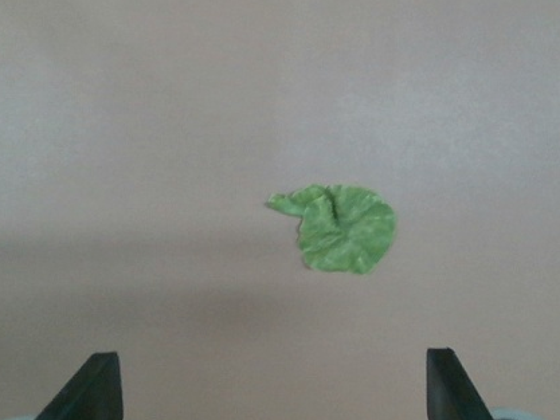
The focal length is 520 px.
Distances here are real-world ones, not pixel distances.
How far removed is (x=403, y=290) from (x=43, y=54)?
0.509 meters

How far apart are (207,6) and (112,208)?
26.4 centimetres

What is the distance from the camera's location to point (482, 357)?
59.3 cm

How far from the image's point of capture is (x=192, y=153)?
0.612 metres

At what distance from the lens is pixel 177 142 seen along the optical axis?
613 millimetres

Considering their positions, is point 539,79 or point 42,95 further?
point 42,95

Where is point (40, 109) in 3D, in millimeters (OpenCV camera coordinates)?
(-286, -121, 628)

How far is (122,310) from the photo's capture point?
636 millimetres

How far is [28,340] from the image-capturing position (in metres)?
0.652

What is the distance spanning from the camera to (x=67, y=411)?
124 mm

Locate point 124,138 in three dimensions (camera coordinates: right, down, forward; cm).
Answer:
(-18.3, -8.5, 62.0)

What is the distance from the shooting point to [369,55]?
580 millimetres

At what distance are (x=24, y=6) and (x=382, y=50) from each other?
0.431 meters

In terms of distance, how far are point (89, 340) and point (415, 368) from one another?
38.5cm

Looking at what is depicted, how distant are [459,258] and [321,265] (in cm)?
15.8

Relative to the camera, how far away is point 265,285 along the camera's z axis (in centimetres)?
61.5

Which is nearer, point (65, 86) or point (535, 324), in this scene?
point (535, 324)

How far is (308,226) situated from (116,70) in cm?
29.2

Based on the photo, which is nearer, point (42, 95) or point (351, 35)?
point (351, 35)

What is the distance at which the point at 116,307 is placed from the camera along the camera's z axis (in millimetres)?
637

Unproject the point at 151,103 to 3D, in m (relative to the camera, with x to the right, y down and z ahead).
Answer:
(-0.151, -0.126, 0.613)
